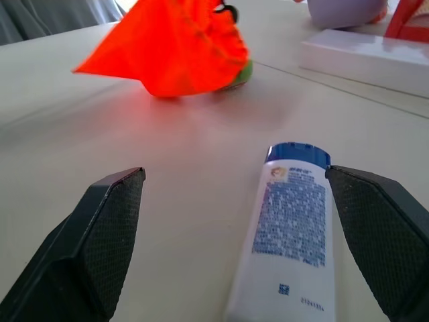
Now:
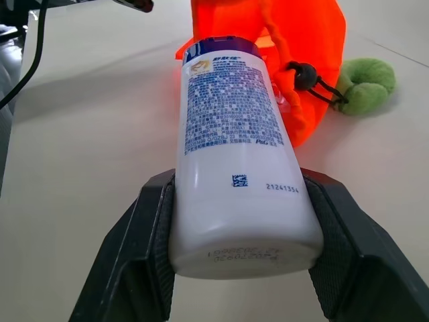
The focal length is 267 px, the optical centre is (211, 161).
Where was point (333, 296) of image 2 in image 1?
on the gripper
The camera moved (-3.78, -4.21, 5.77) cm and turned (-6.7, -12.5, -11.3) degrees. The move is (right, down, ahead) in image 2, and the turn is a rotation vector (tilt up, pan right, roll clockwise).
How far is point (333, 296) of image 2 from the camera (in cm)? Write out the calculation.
Same point in image 1: it moves with the camera, so can't triangulate
Depth by eye ≈ 6.5 cm
